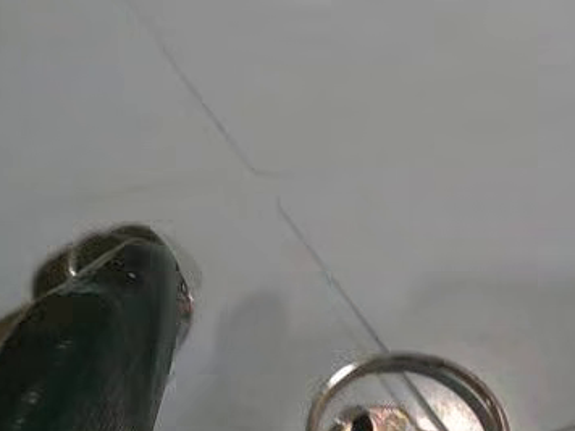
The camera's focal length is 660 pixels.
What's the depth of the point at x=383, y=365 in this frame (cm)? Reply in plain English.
Along the camera's viewing axis, the point at x=383, y=365 is 14.0cm out.
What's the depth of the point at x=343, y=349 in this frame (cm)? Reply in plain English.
Along the camera's viewing axis, the point at x=343, y=349 is 14.3cm out.
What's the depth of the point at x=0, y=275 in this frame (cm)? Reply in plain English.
Along the camera's viewing axis, the point at x=0, y=275 is 16.0cm out.
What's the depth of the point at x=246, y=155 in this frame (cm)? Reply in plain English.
Along the camera's viewing axis, the point at x=246, y=155 is 19.7cm out.
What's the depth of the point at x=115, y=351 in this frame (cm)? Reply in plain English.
Along the camera's viewing axis, the point at x=115, y=351 is 7.3cm out.
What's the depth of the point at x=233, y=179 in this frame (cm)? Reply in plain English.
Along the camera's viewing axis, the point at x=233, y=179 is 18.8cm out.
